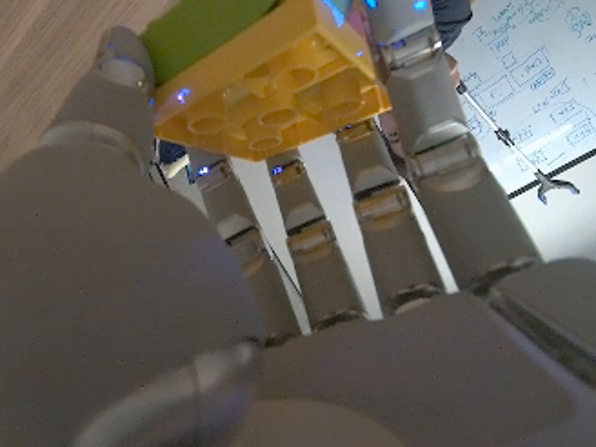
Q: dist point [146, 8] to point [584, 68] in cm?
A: Around 189 cm, point to point.
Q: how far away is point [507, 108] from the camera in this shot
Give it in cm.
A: It's about 189 cm away.
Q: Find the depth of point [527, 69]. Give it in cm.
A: I'd estimate 184 cm.
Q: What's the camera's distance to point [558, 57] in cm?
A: Depth: 180 cm.
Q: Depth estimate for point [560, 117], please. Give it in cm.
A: Point [560, 117] sits about 186 cm away.
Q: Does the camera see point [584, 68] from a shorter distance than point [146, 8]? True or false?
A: False
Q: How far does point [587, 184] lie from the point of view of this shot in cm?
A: Looks like 214 cm.
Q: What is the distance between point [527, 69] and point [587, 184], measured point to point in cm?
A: Around 65 cm.
